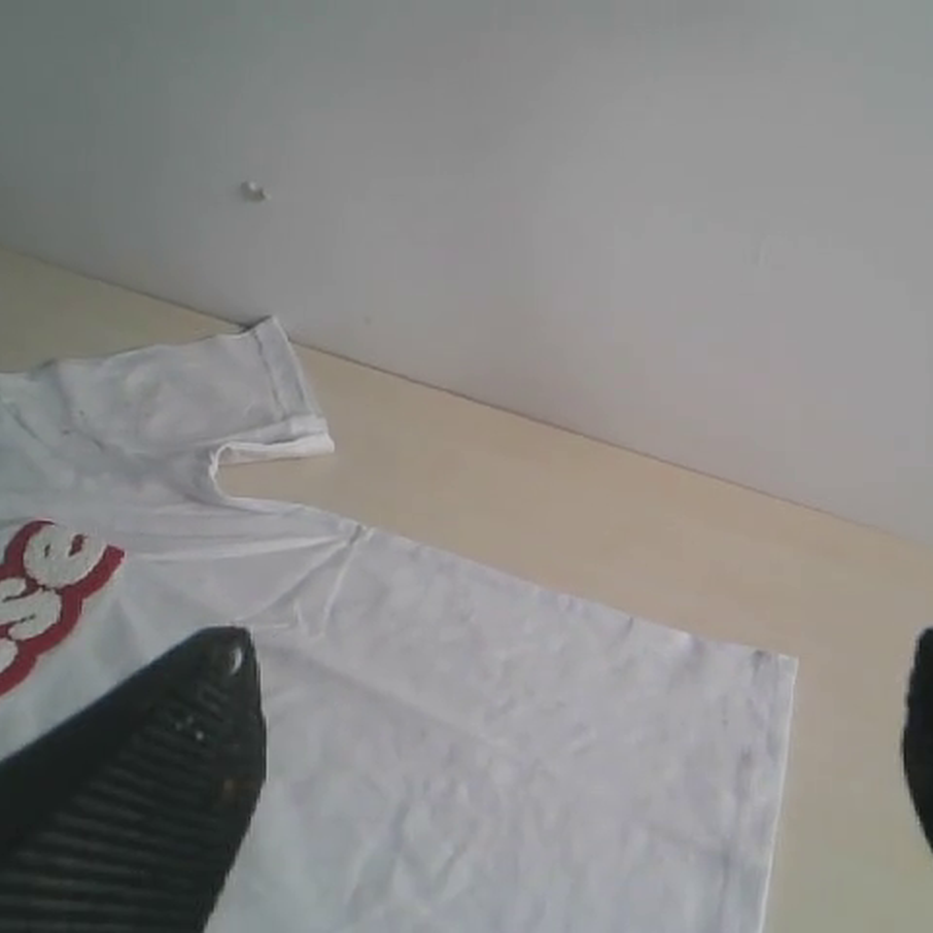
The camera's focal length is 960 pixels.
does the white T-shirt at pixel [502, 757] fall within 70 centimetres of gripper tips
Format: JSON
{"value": true}
